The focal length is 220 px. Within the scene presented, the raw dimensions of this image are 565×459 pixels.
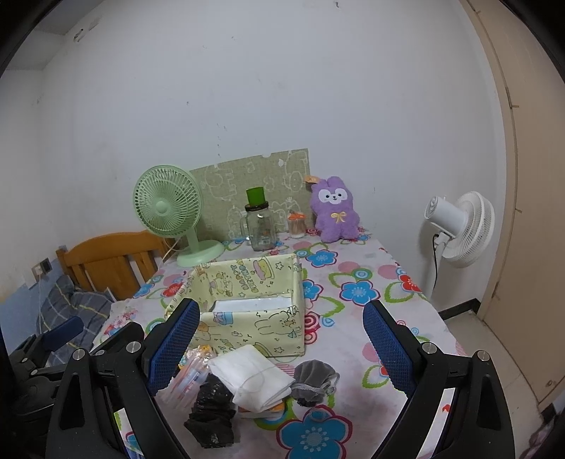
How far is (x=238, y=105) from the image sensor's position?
2.059 ft

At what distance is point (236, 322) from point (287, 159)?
0.589 metres

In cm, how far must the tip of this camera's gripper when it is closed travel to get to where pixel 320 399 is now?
17.6

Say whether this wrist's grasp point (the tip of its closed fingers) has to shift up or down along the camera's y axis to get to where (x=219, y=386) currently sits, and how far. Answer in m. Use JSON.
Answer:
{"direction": "down", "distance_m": 0.134}

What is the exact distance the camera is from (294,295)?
0.919 feet

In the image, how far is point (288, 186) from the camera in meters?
0.739

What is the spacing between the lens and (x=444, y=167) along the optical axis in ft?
2.225

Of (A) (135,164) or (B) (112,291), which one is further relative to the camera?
(B) (112,291)

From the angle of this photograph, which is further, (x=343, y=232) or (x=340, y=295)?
(x=343, y=232)

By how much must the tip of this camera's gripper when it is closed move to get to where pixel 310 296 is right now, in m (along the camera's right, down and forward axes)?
(0.060, 0.073, 0.296)

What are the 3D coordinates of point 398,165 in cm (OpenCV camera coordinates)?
(43.9, -28.8, 69.3)

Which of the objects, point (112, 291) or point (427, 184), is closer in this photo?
point (427, 184)

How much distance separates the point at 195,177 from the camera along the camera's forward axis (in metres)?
0.725

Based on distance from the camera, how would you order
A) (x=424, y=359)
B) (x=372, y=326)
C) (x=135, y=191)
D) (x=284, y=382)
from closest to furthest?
1. (x=424, y=359)
2. (x=372, y=326)
3. (x=284, y=382)
4. (x=135, y=191)

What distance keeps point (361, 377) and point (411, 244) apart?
0.751 m

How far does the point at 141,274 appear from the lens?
85.3cm

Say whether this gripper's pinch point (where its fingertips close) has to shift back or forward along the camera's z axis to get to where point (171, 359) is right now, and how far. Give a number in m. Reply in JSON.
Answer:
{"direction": "back", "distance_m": 0.054}

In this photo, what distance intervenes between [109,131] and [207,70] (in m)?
0.496

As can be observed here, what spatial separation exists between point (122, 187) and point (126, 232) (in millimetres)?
202

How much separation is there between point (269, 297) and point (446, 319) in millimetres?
1253

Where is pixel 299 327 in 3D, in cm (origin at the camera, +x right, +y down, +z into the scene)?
(2.5, 11.1, 26.8)

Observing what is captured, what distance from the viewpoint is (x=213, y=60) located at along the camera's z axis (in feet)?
1.803

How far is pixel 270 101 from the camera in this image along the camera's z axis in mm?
623

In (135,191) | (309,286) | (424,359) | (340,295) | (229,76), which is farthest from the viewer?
(229,76)

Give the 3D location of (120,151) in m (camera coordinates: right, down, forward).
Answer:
(-0.665, -0.376, 0.667)

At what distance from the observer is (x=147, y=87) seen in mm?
571

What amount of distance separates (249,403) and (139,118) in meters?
0.949
